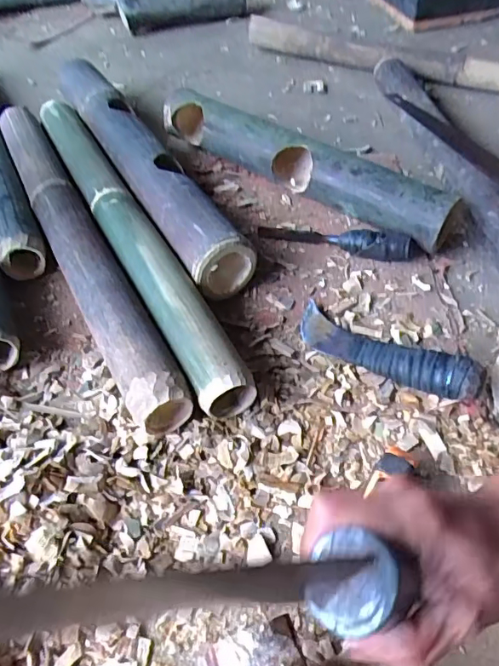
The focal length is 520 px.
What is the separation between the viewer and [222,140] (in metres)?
0.771

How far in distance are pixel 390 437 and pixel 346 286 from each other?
203mm

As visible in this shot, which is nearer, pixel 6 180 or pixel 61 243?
pixel 61 243

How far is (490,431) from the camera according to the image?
1.675 ft

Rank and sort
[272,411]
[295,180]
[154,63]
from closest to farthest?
[272,411]
[295,180]
[154,63]

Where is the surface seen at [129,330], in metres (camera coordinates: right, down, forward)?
(-0.120, -0.002, 0.518)

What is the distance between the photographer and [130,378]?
487mm

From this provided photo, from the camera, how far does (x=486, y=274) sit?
650mm

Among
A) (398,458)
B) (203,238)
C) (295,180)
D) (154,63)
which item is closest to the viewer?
(398,458)

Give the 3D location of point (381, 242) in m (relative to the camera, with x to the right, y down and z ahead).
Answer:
(0.165, -0.113, 0.644)

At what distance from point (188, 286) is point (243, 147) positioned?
11.52 inches

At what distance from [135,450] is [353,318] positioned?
0.936ft

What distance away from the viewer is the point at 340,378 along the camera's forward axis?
0.546 meters

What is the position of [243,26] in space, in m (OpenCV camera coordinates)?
(-0.012, -0.669, 1.125)

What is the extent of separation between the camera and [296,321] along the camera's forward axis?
60.7 cm

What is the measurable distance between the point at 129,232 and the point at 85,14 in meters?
0.960

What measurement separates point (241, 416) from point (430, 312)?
261mm

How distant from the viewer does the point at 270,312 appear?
615mm

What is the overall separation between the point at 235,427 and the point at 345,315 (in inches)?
7.62

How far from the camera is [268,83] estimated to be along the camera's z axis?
41.11 inches

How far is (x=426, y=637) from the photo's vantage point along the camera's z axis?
21.6cm

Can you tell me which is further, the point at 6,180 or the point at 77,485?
the point at 6,180
